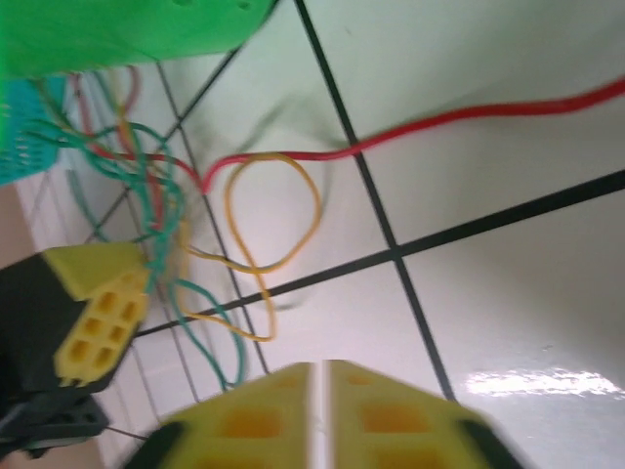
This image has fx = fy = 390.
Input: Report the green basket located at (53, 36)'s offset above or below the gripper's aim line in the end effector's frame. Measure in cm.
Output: The up/down move of the end effector in its own frame that lines it up with the green basket located at (53, 36) is 7.5 cm up.
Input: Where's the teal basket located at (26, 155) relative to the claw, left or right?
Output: With the gripper as reference, the teal basket located at (26, 155) sits to the left.
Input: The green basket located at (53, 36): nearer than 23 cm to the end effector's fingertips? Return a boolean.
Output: true
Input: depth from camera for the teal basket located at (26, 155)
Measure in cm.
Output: In this image, the depth of the teal basket located at (26, 155) is roughly 34.3 cm.
